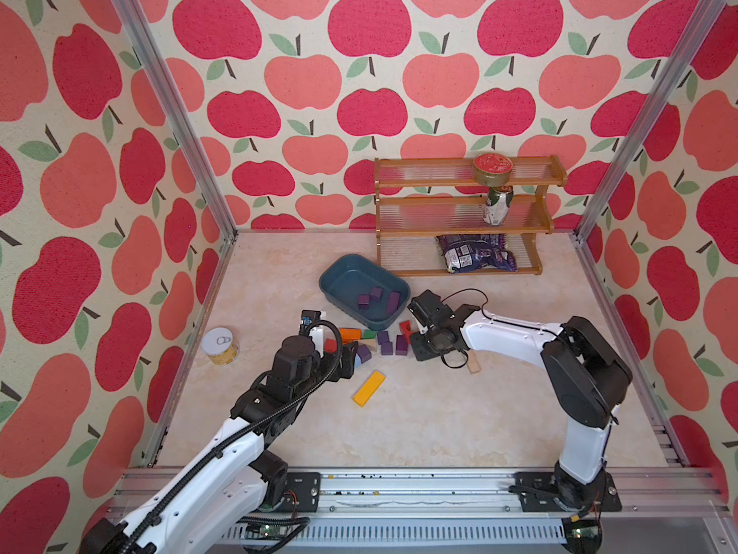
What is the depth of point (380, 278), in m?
1.089
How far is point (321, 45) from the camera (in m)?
0.849
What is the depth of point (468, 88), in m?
0.934
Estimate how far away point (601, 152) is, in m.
1.043
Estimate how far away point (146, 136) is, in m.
0.856
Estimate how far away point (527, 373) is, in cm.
92.3
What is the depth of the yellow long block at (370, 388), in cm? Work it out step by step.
Endpoints: (357, 404), (382, 373)
True size ≈ 9.1 cm
Apparent size = √((382 - 357)² + (404 - 373)²) = 40 px
Focal length ≈ 370 px
Distance from the camera = focal length × true size / apparent size = 370 × 9.1 / 40 = 84.2 cm
